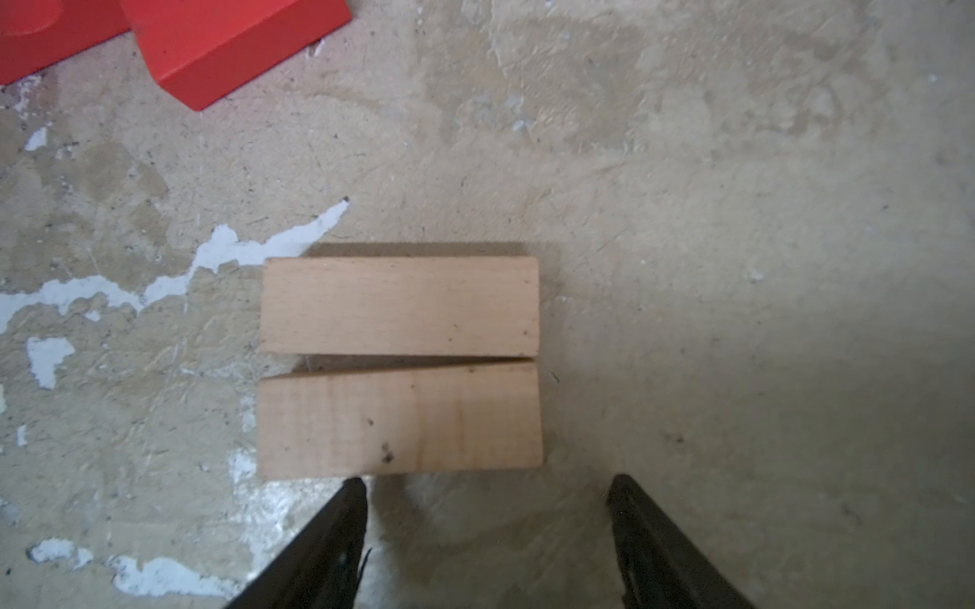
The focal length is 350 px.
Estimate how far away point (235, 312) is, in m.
0.108
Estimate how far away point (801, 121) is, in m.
0.104
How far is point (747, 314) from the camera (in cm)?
10.0
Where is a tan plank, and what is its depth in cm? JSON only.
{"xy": [336, 305], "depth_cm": 9.0}
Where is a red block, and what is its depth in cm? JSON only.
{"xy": [208, 43], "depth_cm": 10.0}
